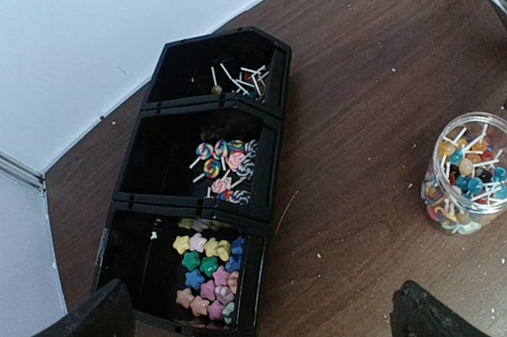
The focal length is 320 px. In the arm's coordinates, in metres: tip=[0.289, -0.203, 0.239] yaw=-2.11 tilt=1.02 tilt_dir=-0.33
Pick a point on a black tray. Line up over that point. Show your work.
Black tray: pixel (145, 262)
Where the gripper would land: (337, 311)
Gap right in the picture ≈ -0.233 m
Gap up in the picture ≈ 0.058 m
Picture right, in the arm's axes = (cos(yaw), sin(yaw)) = (cos(-2.11), sin(-2.11)) = (-0.513, -0.858)
Picture up, in the arm's axes = (-sin(yaw), cos(yaw)) = (0.858, -0.513)
Move = gap right · picture right + gap up · picture up = -0.233 · (-0.513, -0.858) + 0.058 · (0.858, -0.513) = (0.169, 0.170) m
Goal = tip + move = (0.289, -0.203) + (0.169, 0.170) = (0.458, -0.033) m
Length of the move = √(0.169² + 0.170²) = 0.240 m
Already lined up (within 0.02 m)? 0.240 ≥ 0.02, so no
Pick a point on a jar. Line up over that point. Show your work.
Jar: pixel (477, 177)
Where the gripper would land: (337, 311)
Gap right in the picture ≈ 0.144 m
Gap up in the picture ≈ 0.093 m
Picture right, in the arm's axes = (cos(yaw), sin(yaw)) = (cos(-2.11), sin(-2.11)) = (-0.513, -0.858)
Picture up, in the arm's axes = (-sin(yaw), cos(yaw)) = (0.858, -0.513)
Move = gap right · picture right + gap up · picture up = 0.144 · (-0.513, -0.858) + 0.093 · (0.858, -0.513) = (0.006, -0.171) m
Goal = tip + move = (0.289, -0.203) + (0.006, -0.171) = (0.295, -0.374) m
Length of the move = √(0.006² + (-0.171)²) = 0.171 m
Already lined up (within 0.02 m)? 0.171 ≥ 0.02, so no
